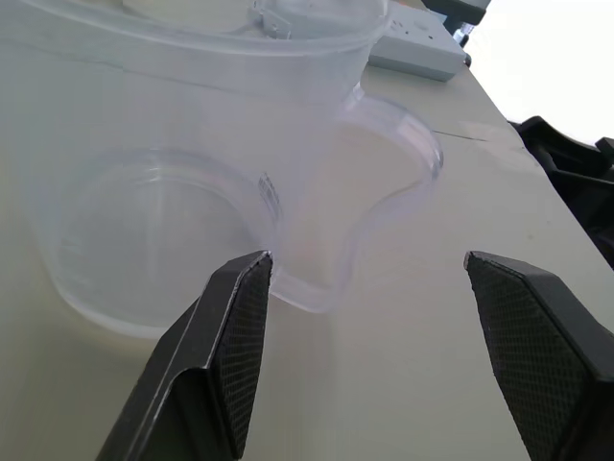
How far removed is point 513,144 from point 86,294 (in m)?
0.351

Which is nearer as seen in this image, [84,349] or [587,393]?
[587,393]

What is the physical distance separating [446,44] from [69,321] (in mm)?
388

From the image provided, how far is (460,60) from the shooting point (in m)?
0.363

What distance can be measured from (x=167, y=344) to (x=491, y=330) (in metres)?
0.069

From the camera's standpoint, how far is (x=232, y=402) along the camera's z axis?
64 millimetres

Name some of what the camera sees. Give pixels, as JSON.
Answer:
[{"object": "empty clear bowl", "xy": [162, 241]}]

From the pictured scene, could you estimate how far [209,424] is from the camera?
0.061m

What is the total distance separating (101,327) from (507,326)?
0.377 ft

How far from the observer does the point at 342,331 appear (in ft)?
0.464

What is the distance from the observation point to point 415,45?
333 millimetres

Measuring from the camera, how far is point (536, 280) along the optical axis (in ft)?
0.241

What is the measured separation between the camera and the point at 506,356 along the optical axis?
3.08 inches

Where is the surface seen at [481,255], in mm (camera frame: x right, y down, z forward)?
(43, 6, 92)

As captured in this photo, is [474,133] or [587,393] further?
[474,133]

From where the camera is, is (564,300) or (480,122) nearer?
(564,300)

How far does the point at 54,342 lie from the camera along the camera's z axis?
114 mm

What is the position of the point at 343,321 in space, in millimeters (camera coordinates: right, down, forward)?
(16, 34, 144)
